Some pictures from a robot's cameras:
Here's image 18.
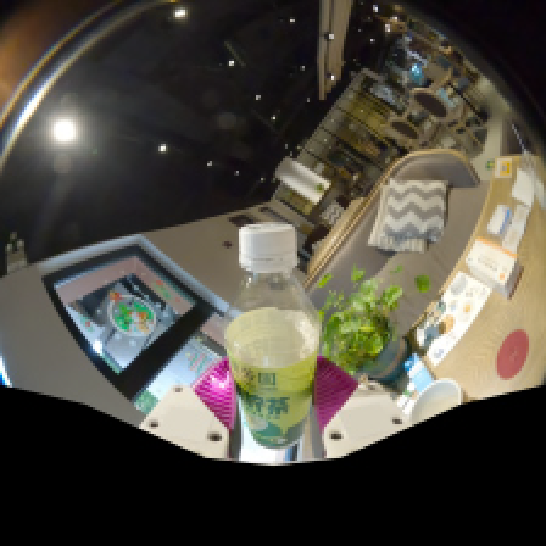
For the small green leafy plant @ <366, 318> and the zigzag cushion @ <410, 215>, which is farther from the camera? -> My answer is the zigzag cushion.
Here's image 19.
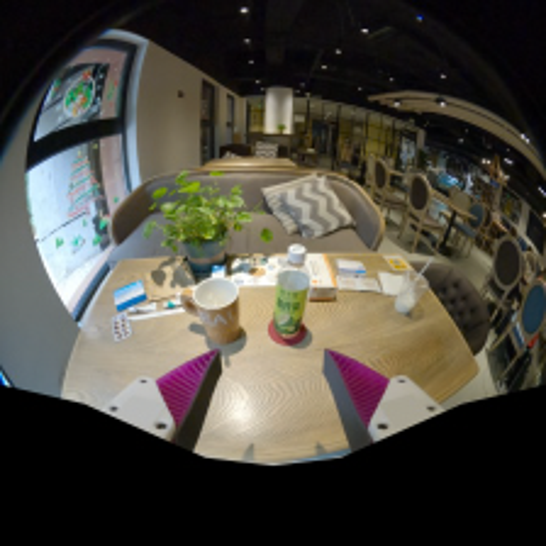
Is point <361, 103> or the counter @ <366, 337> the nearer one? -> The counter @ <366, 337> sits closer.
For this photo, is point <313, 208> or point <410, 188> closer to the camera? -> Point <313, 208>, by the look of it.
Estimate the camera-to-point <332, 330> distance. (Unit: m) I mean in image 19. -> Close to 0.49 m.
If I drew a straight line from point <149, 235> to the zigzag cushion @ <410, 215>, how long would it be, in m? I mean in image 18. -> Best guess: 2.25 m.
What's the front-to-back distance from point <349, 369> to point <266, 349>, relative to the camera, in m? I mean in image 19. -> Point <266, 349> is farther by 0.33 m.
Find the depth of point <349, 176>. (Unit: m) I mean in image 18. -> The depth is 5.18 m.
